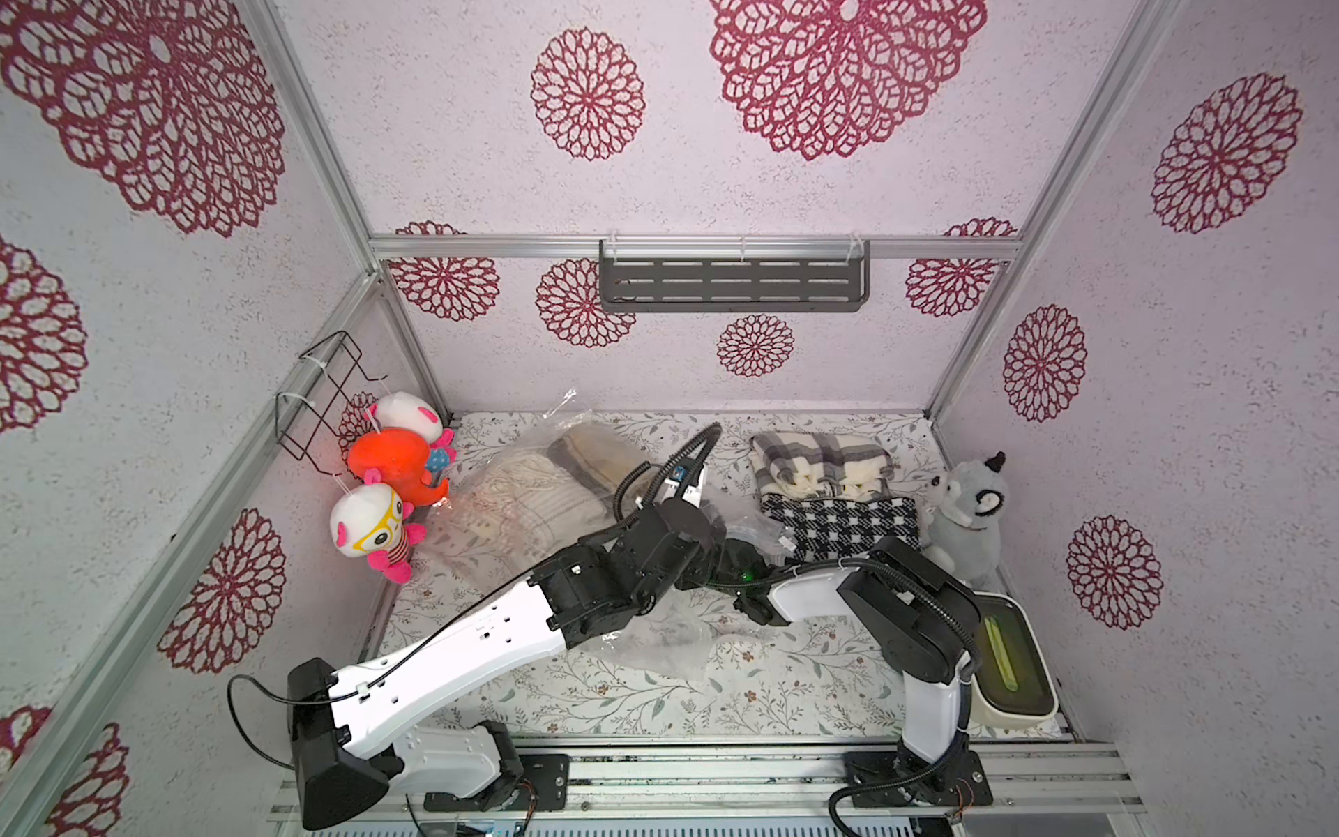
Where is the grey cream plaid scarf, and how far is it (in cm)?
(838, 466), 106.1 cm
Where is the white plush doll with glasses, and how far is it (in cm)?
(366, 521), 80.1 cm
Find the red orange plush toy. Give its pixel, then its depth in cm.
(400, 456), 90.1 cm
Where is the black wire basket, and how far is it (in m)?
(326, 383), 0.806 m
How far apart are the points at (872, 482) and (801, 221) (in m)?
0.51
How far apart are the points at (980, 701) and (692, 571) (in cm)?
51.2
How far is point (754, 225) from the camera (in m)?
0.94
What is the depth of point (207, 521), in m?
0.60
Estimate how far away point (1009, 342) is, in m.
1.03
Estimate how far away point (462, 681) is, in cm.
43.2
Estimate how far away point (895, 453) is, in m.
1.17
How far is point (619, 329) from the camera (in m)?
1.10
